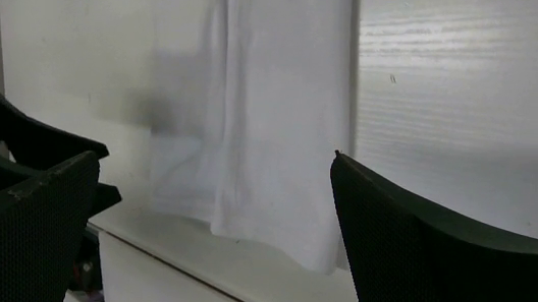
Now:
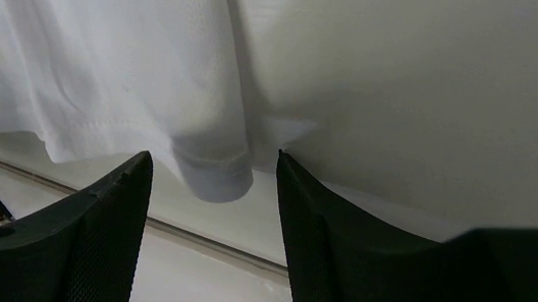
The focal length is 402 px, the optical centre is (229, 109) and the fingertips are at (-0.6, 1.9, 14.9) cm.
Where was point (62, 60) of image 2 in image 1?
[241, 176]
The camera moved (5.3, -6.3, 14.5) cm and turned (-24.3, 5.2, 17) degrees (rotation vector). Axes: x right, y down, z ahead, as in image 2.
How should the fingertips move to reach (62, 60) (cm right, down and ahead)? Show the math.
Match in image 1: (241, 176)
Lens distortion: small
Corrected for the turn = (241, 176) rotated by (24.3, -5.2, -17) degrees = (198, 4)
Disparity in x = 198 − 62 = 136 px
Pixels from centre = 198 − 229 = -31 px
Depth = (focal length × move right − pixels from centre × move ahead) / disparity = (402 × 5.3 − (-31) × 14.5) / 136 = (2130.6 − (-449.5)) / 136 = 2580.1 / 136 = 19.0 cm
Right of the camera = (x − centre x) × depth / focal length = (62 − 229) × 19.0 / 402 = -7.9 cm
Down from the camera = (y − centre y) × depth / focal length = (60 − 109) × 19.0 / 402 = -2.3 cm
From the fingertips = (right, down, depth) − fingertips = (-7.9, -2.3, 19.0) − (-0.6, 1.9, 14.9) = (-7.3, -4.2, 4.1) cm
Would the fingertips close on that exact spot? no
